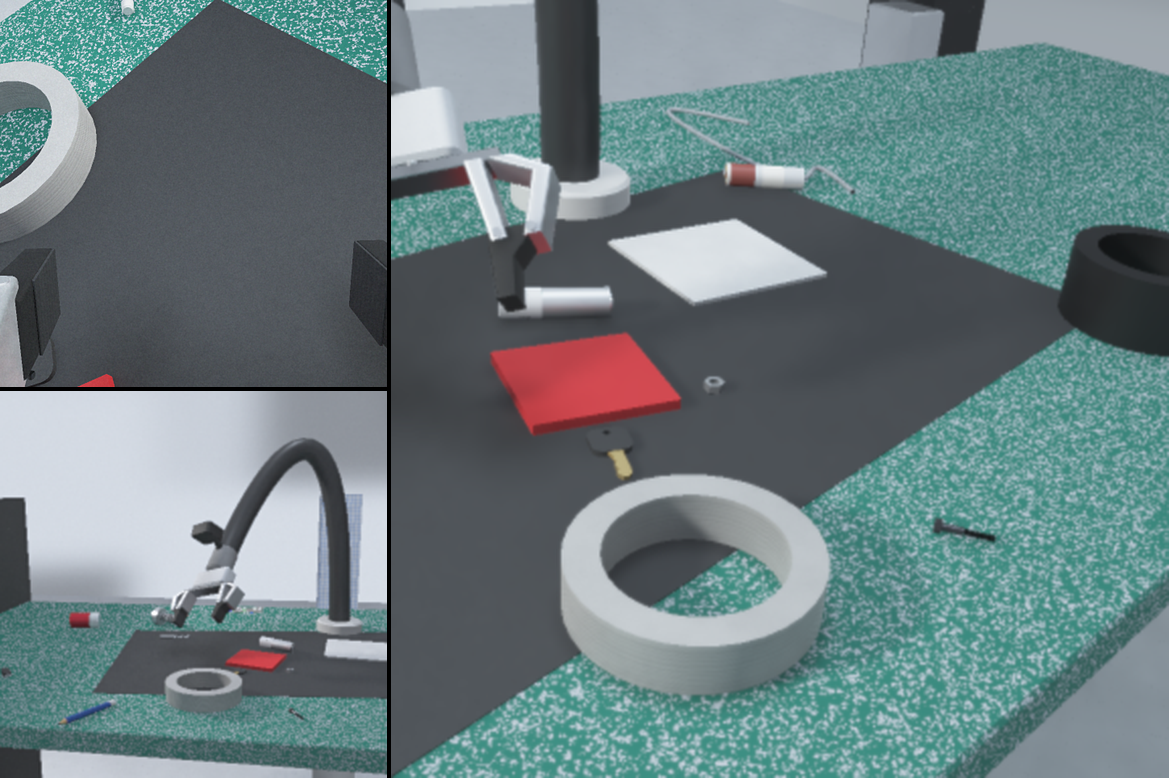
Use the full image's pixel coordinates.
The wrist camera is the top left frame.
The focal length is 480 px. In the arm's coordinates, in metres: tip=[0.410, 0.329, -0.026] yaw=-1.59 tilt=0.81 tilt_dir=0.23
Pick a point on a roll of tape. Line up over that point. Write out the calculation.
Roll of tape: pixel (35, 184)
Where the gripper would land, going straight down: (237, 332)
Offset right in the picture ≈ -0.087 m
Offset up in the picture ≈ 0.072 m
Picture right, in the arm's axes = (cos(yaw), sin(yaw)) = (cos(-1.59), sin(-1.59)) = (-0.019, -1.000)
Picture up, in the arm's axes = (-sin(yaw), cos(yaw)) = (1.000, -0.019)
Move = offset right * picture right + offset up * picture up = -0.087 * (-0.019, -1.000) + 0.072 * (1.000, -0.019) = (0.074, 0.086) m
Target = tip + move = (0.410, 0.329) + (0.074, 0.086) = (0.484, 0.415) m
Length of the move = sqrt(0.074^2 + 0.086^2) = 0.113 m
Lined up before moving (within 0.02 m)? 0.113 >= 0.02, so no
